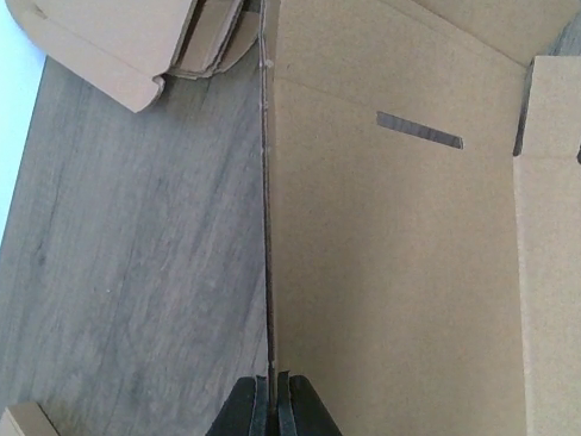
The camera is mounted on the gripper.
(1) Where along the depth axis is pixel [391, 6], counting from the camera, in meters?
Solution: 0.14 m, roughly.
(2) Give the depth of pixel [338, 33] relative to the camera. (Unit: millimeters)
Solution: Roughly 130 mm.
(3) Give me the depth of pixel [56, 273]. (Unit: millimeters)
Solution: 463 mm or so.
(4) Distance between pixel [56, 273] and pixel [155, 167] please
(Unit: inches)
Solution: ~7 in
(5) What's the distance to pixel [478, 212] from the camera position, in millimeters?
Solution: About 192 mm from the camera.
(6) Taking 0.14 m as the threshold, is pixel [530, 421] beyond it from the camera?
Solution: yep
